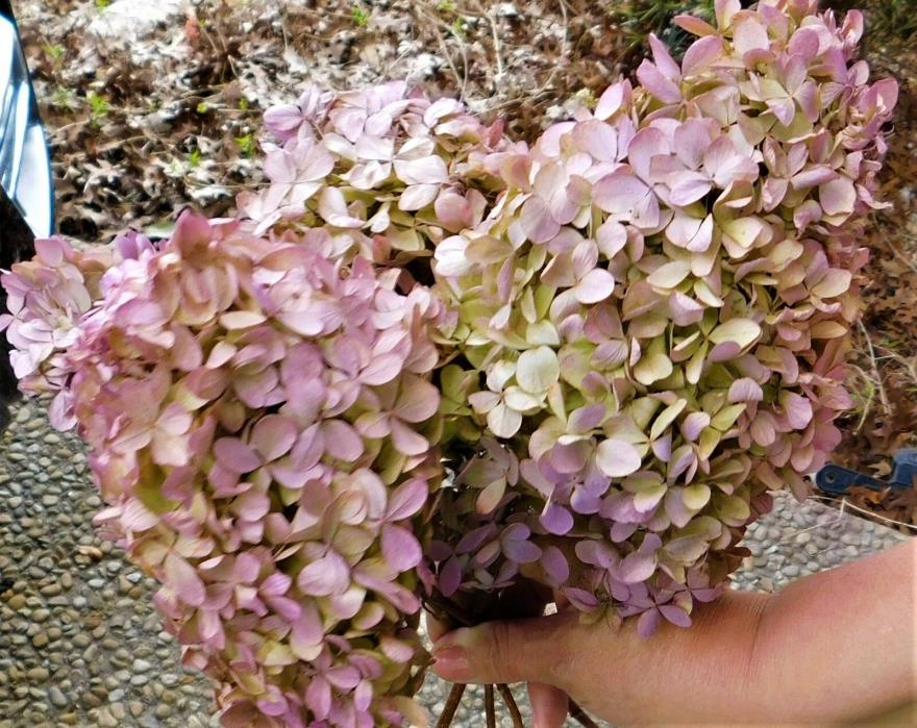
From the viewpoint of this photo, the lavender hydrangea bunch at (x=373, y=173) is 0.65 m away.
